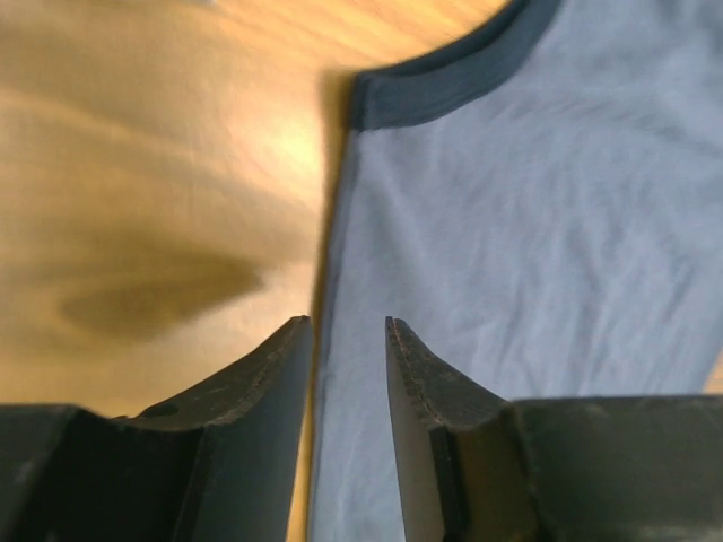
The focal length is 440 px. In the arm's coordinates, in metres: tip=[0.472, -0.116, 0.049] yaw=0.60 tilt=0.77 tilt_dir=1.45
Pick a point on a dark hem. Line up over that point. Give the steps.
Dark hem: at (410, 93)
Going straight down, the gripper lands at: (306, 296)
Offset right in the picture ≈ 0.044 m
Offset up in the picture ≈ 0.075 m
Picture right, in the arm's axes = (cos(yaw), sin(yaw)) = (cos(0.60), sin(0.60)) = (0.825, 0.565)
Picture up, in the arm's axes = (-sin(yaw), cos(yaw)) = (-0.565, 0.825)
Move = offset right · picture right + offset up · picture up = 0.044 · (0.825, 0.565) + 0.075 · (-0.565, 0.825) = (-0.006, 0.087) m
New position = tip + move = (0.472, -0.116) + (-0.006, 0.087) = (0.466, -0.029) m
Distance to move = √((-0.006)² + 0.087²) = 0.087 m
Already lined up (within 0.02 m)? 0.087 ≥ 0.02, so no
